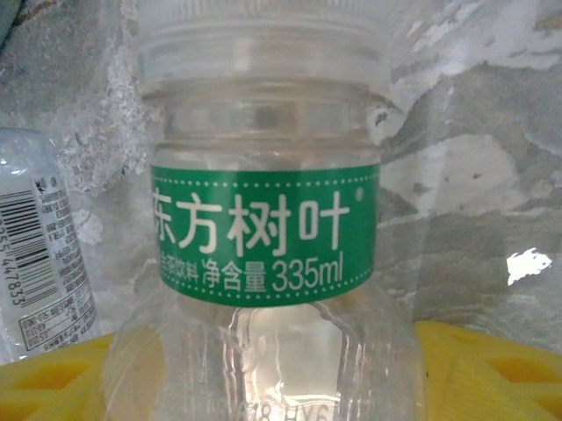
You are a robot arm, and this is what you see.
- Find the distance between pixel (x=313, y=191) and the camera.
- 6 cm
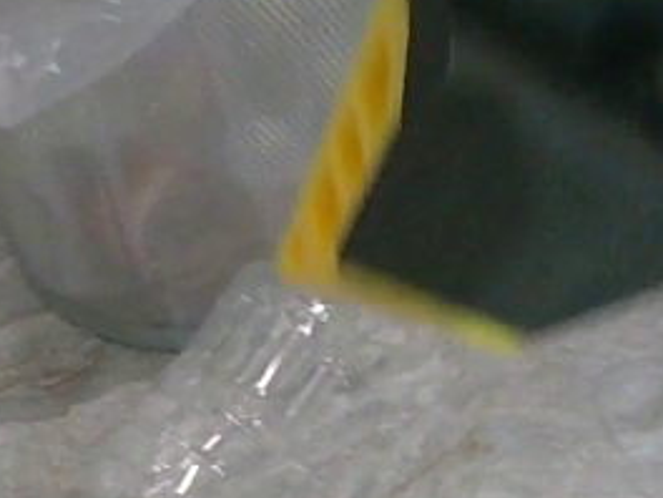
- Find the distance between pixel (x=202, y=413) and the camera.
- 45 cm
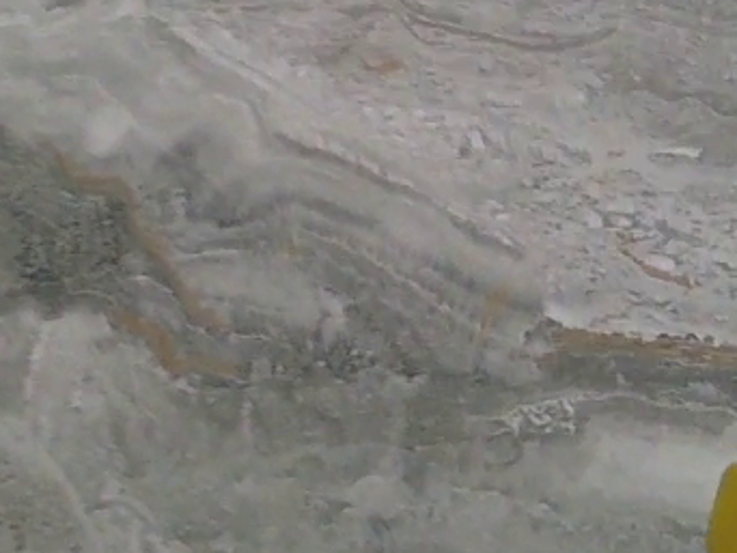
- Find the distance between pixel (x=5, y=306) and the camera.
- 16 cm
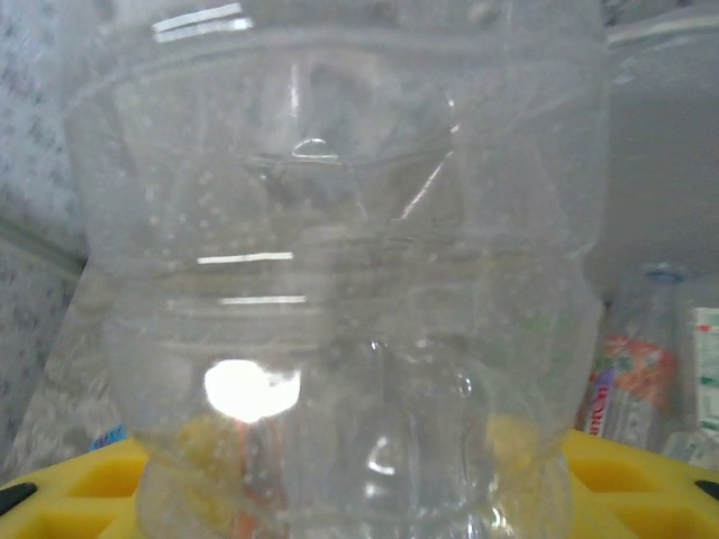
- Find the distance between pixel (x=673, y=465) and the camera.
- 7 cm
